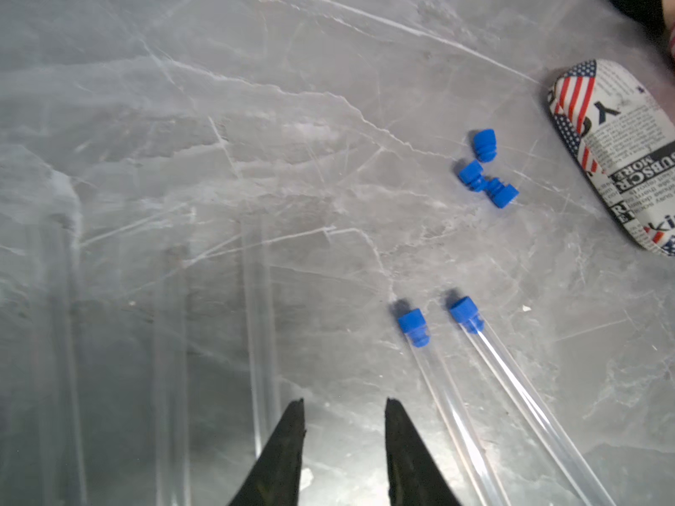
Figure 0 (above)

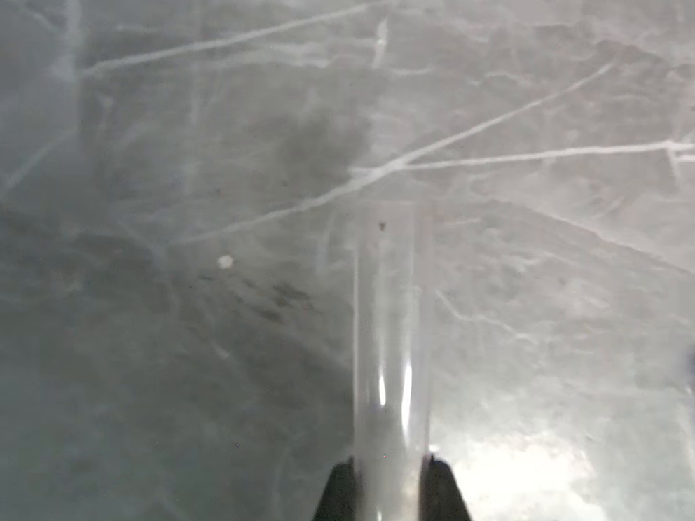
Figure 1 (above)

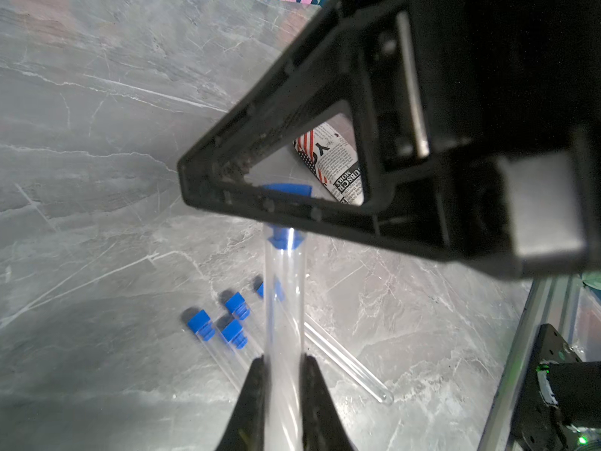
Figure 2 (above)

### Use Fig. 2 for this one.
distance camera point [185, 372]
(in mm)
about 188 mm

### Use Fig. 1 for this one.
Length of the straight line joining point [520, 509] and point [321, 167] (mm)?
about 97 mm

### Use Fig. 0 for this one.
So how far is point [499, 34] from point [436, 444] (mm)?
about 326 mm

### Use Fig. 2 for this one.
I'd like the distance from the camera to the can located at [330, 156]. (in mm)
about 320 mm

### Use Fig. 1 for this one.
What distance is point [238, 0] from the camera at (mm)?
about 108 mm

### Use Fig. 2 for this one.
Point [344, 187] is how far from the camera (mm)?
about 314 mm

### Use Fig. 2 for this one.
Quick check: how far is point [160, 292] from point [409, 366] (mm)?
about 257 mm

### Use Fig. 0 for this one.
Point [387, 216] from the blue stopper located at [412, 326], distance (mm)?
about 74 mm

